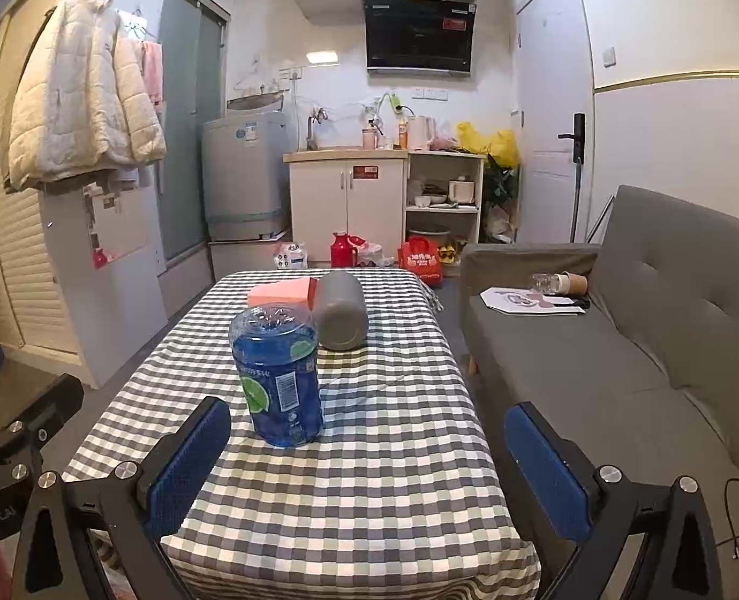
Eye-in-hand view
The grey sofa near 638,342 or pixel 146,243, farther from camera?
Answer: pixel 146,243
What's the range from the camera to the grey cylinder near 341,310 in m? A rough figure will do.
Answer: approx. 0.4 meters
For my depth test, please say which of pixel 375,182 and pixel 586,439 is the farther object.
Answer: pixel 375,182
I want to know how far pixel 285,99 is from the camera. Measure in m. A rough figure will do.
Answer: approx. 2.0 meters
